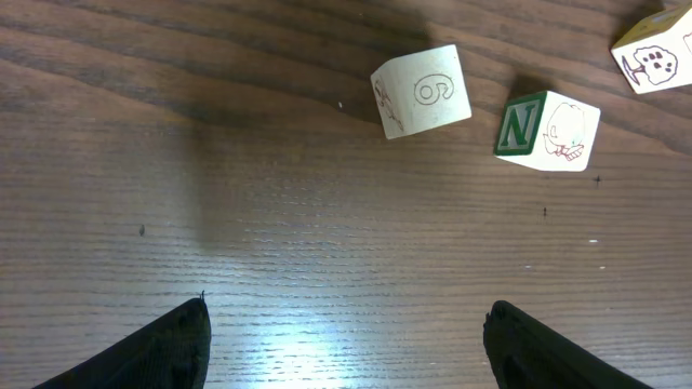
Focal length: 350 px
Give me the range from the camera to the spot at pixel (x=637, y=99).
approximately 20.0 cm
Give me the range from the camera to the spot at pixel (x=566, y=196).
approximately 19.5 cm
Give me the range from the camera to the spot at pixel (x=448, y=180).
approximately 17.9 cm
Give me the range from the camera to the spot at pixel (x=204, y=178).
approximately 15.3 cm
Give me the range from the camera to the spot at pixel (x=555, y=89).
approximately 18.7 cm
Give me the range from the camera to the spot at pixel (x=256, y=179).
approximately 15.8 cm
